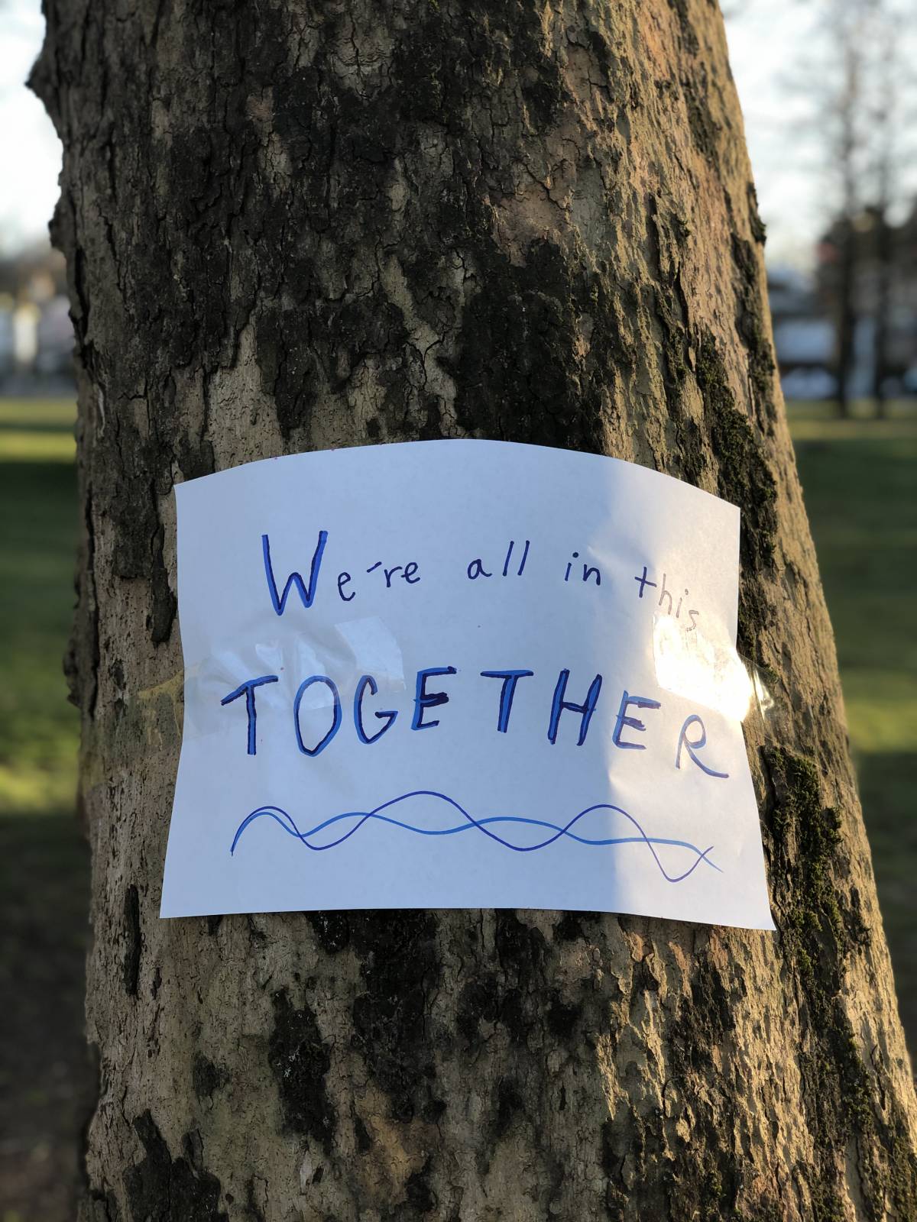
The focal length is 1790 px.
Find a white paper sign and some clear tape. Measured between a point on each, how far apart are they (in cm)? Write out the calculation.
White paper sign: pixel (460, 690), depth ≈ 81.2 cm
Clear tape: pixel (708, 671), depth ≈ 85.4 cm
Offset across the image ≈ 11.9 cm
Depth offset = 85.4 - 81.2 = 4.2 cm
Distance = √(offset across the image² + depth offset²) = √(11.9² + 4.2²) = 12.6 cm
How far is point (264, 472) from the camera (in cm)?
83.8
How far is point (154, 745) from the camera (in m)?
0.861
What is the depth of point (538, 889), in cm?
79.5
